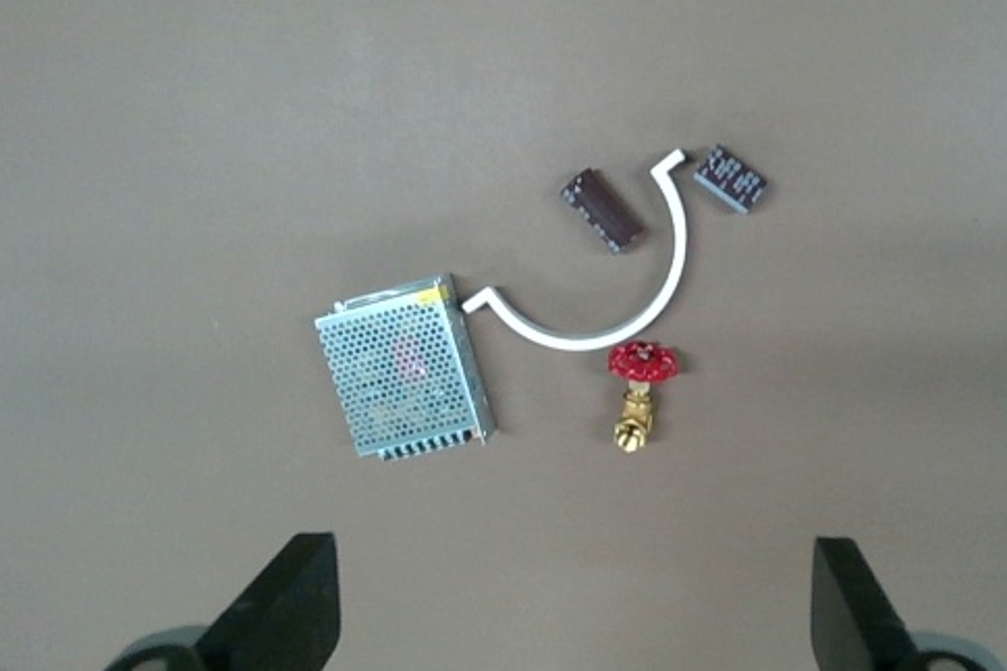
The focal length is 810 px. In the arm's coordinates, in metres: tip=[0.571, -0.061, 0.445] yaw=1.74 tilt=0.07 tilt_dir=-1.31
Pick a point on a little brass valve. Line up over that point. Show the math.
Little brass valve: at (644, 362)
Spot straight below the gripper: (654, 306)
Offset right in the picture ≈ -0.008 m
Offset up in the picture ≈ -0.039 m
Picture right, in the arm's axes = (cos(yaw), sin(yaw)) = (cos(1.74), sin(1.74)) = (-0.168, 0.986)
Picture up, in the arm's axes = (-sin(yaw), cos(yaw)) = (-0.986, -0.168)
Move = offset right · picture right + offset up · picture up = -0.008 · (-0.168, 0.986) + (-0.039) · (-0.986, -0.168) = (0.040, -0.001) m
Goal = tip + move = (0.571, -0.061) + (0.040, -0.001) = (0.611, -0.062) m
Length of the move = √(0.040² + (-0.001)²) = 0.040 m
Lined up to begin with (within 0.02 m)? 0.040 ≥ 0.02, so no
